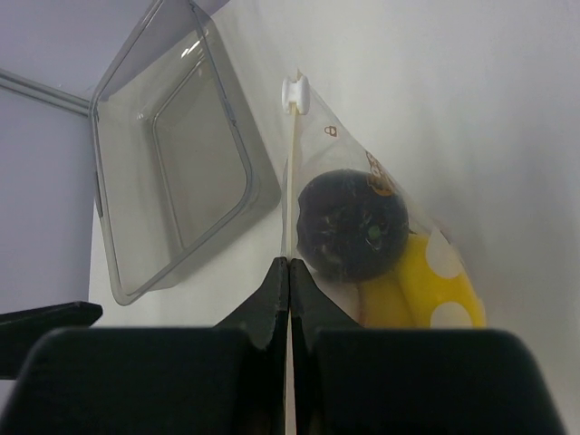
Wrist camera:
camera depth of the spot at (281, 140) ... 0.466 meters
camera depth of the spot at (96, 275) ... 0.737 meters
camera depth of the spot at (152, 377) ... 0.031 meters
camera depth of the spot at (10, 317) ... 0.164 meters
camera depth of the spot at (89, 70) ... 0.735 meters
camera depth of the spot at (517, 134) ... 0.298 meters
